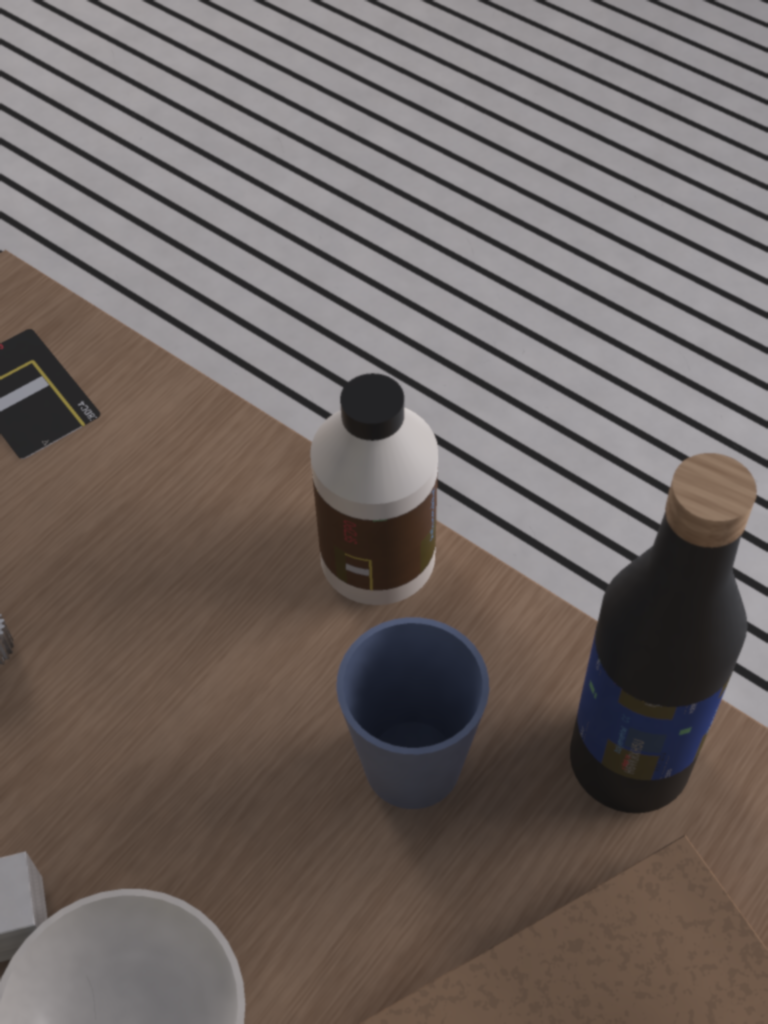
the spot at pixel (742,508) observed depth (inches) ... 19.5
straight-line distance the spot at pixel (77,244) to the card @ (38,396) (inches) ... 45.5
distance from camera to the card @ (38,396) (inches) ... 32.5
the cup @ (412,707) z distance from camera (inches) ... 27.1
the spot at pixel (77,244)/the spot at pixel (552,1006) farther from lens ... spot at pixel (77,244)
the bottle @ (666,644) observed depth (inches) ... 21.7
camera depth of the spot at pixel (186,922) (inches) ... 24.6
depth reading for the spot at pixel (186,974) (inches) ... 24.7
